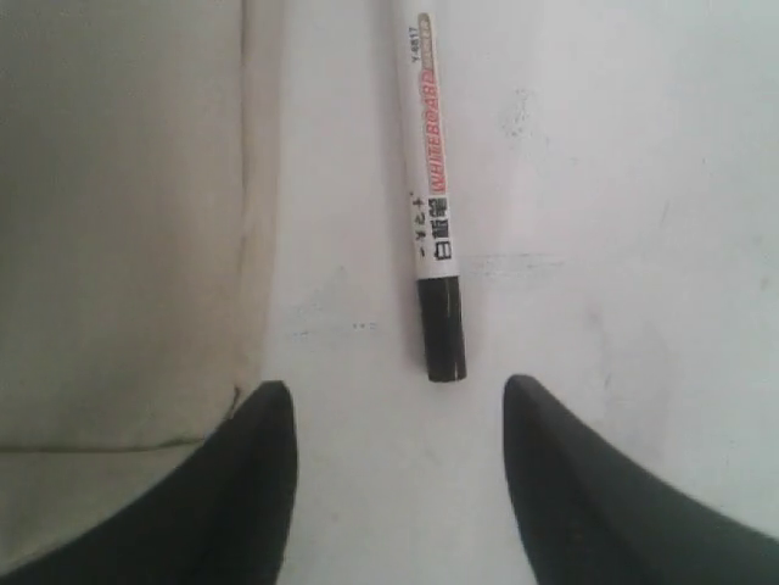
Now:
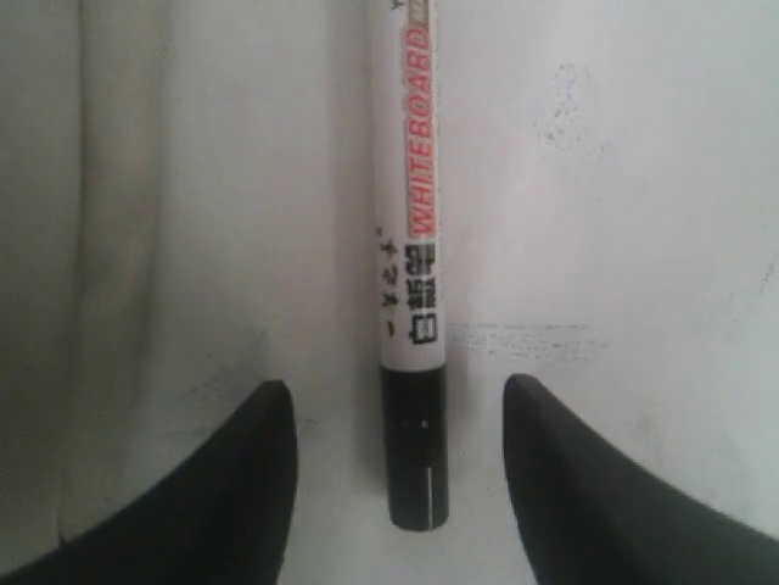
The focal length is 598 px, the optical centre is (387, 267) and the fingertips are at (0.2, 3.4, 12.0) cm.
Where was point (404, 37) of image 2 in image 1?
[421, 77]
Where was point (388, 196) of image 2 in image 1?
[415, 170]
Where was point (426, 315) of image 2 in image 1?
[444, 241]
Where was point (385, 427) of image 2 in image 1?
[422, 318]
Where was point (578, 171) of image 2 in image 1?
[533, 154]
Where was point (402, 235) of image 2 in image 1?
[426, 193]
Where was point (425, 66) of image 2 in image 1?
[433, 93]
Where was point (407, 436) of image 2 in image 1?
[436, 319]
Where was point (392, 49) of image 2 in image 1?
[413, 84]
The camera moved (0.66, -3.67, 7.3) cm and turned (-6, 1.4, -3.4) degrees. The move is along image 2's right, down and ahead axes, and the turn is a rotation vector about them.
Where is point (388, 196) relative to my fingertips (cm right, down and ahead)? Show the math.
Match in image 1: (415, 170)
Lens distortion: small
With the camera's turn undone = (415, 170) rotated by (6, -1.4, 3.4) degrees = (409, 106)
Parallax in y = 106 − 196 = -90 px
Pixels from centre = 106 − 267 = -161 px
Depth = (focal length × move down − pixels from centre × move ahead) / parallax = (598 × (-3.67) − (-161) × 7.3) / (-90) = (-2194.66 − (-1175.3)) / (-90) = -1019.36 / (-90) = 11.3 cm
Right of the camera = (x − centre x) × depth / focal length = (388 − 387) × 11.3 / 598 = 0.0 cm
Down from the camera = (y − centre y) × depth / focal length = (196 − 267) × 11.3 / 598 = -1.3 cm
From the fingertips = (right, down, depth) − fingertips = (0.0, -1.3, 11.3) − (0.2, 3.4, 12.0) = (-0.2, -4.7, -0.7) cm
If I closed now, would that point be between the fingertips? no
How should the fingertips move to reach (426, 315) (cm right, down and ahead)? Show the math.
Match in image 1: (444, 241)
Lens distortion: small
With the camera's turn undone = (444, 241) rotated by (6, -1.4, 3.4) degrees = (433, 181)
Parallax in y = 181 − 315 = -134 px
Pixels from centre = 181 − 267 = -86 px
Depth = (focal length × move down − pixels from centre × move ahead) / parallax = (598 × (-3.67) − (-86) × 7.3) / (-134) = (-2194.66 − (-627.8)) / (-134) = -1566.86 / (-134) = 11.7 cm
Right of the camera = (x − centre x) × depth / focal length = (426 − 387) × 11.7 / 598 = 0.8 cm
Down from the camera = (y − centre y) × depth / focal length = (315 − 267) × 11.7 / 598 = 0.9 cm
From the fingertips = (right, down, depth) − fingertips = (0.8, 0.9, 11.7) − (0.2, 3.4, 12.0) = (0.6, -2.5, -0.3) cm
If I closed now, would that point be between the fingertips? no
